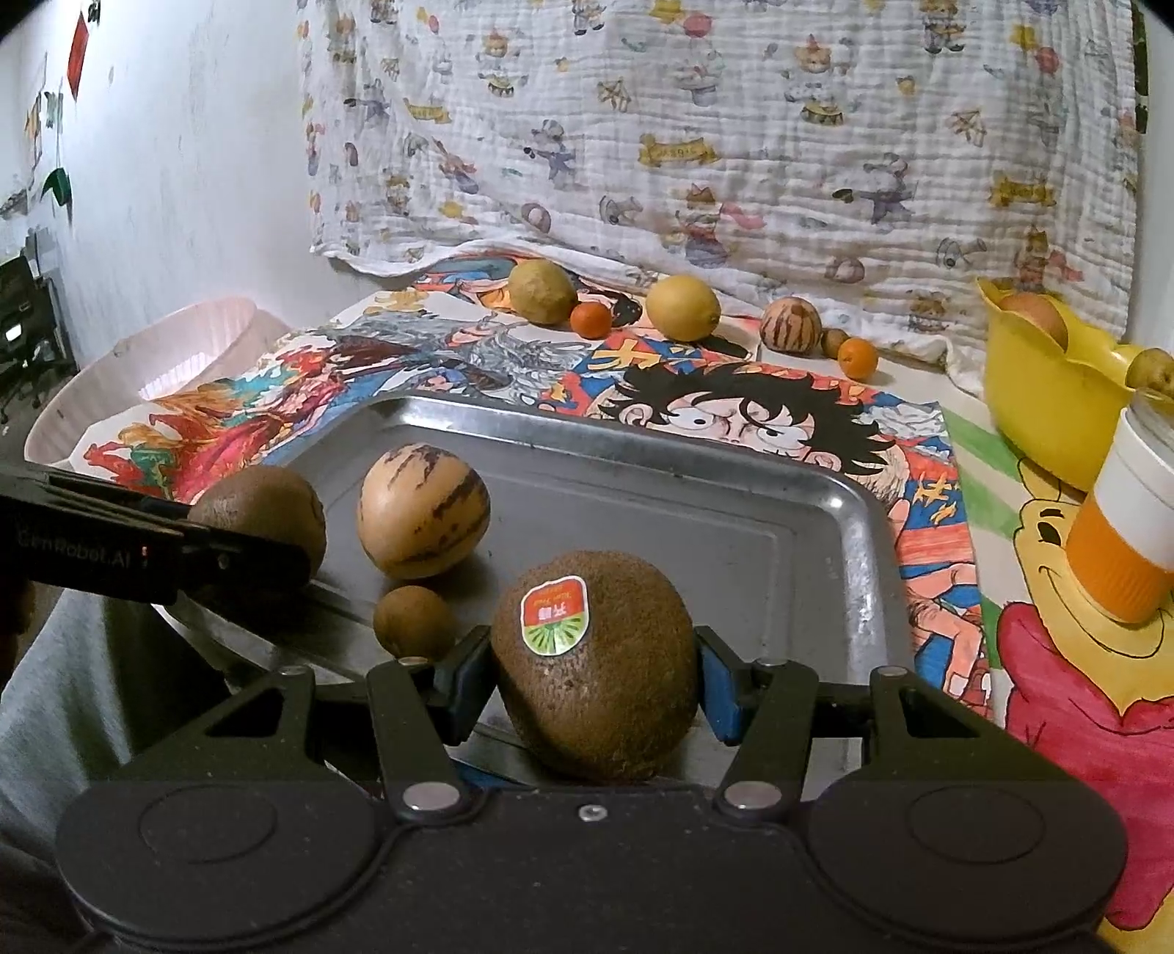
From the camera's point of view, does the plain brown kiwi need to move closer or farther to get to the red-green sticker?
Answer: closer
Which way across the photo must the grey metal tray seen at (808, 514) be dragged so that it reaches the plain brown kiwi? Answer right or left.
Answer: left
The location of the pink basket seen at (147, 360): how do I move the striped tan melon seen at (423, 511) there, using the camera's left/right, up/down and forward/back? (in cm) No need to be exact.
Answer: left by 93 cm, up by 32 cm, forward by 69 cm
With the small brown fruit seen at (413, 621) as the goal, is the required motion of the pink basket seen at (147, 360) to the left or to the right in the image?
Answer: right
